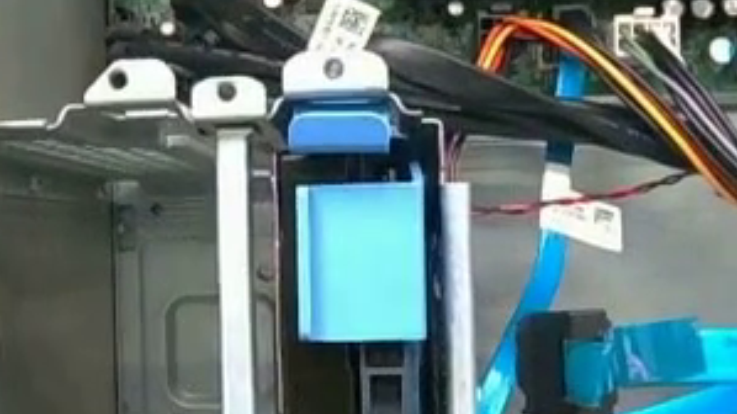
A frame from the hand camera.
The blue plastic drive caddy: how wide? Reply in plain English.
A gripper closing on the blue plastic drive caddy needs an opening of about 0.8 inches.
